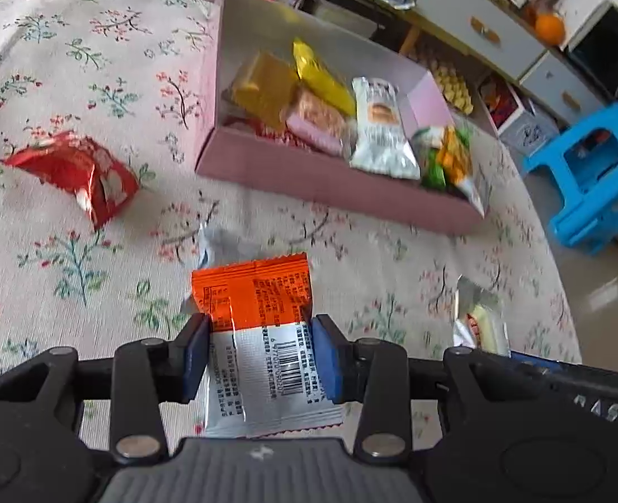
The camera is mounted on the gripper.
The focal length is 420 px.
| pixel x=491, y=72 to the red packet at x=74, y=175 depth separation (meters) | 1.23 |
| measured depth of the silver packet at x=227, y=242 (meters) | 0.24 |
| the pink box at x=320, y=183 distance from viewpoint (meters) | 0.28 |
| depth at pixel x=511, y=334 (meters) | 0.35 |
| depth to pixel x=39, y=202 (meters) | 0.20 |
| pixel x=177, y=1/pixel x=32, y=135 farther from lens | pixel x=177, y=1 |
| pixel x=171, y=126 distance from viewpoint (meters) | 0.27 |
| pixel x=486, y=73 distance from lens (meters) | 1.45 |
